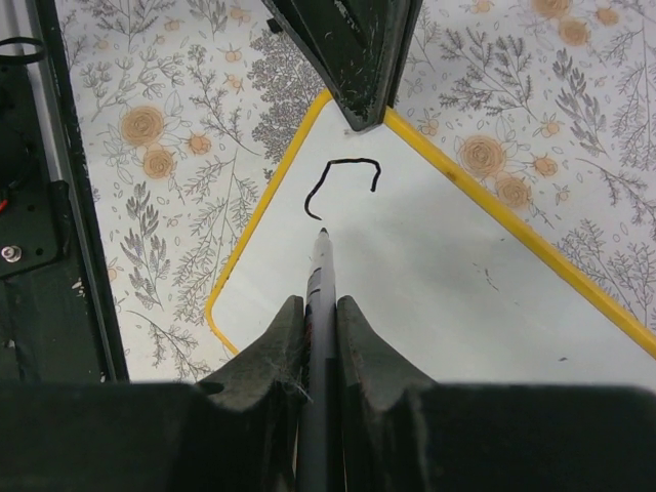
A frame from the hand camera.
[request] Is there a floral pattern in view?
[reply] Yes, on the surface below.
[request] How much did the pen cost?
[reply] Can't tell from the photo.
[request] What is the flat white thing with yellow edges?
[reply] A whiteboard.
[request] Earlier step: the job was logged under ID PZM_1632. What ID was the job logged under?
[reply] The job was logged under ID PZM_1632.
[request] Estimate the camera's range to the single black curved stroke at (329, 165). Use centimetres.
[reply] 22.2
